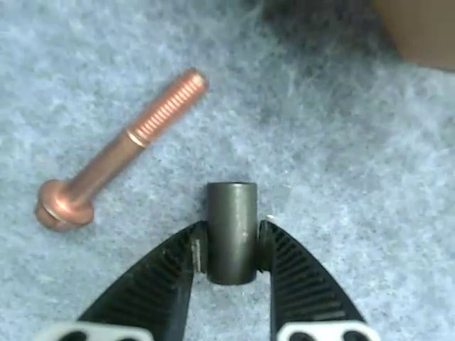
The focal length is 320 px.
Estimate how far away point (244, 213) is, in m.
0.108
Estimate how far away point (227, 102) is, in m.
0.108
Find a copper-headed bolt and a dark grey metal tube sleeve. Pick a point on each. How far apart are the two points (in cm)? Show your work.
Copper-headed bolt: pixel (64, 209), depth ≈ 11.0 cm
Dark grey metal tube sleeve: pixel (232, 200), depth ≈ 10.6 cm
Gap in the image plane ≈ 5.8 cm
Depth gap = 11.0 − 10.6 = 0.4 cm
Distance = √(gap in the image plane² + depth gap²) = √(5.8² + 0.4²) = 5.8 cm
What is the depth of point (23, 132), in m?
0.111
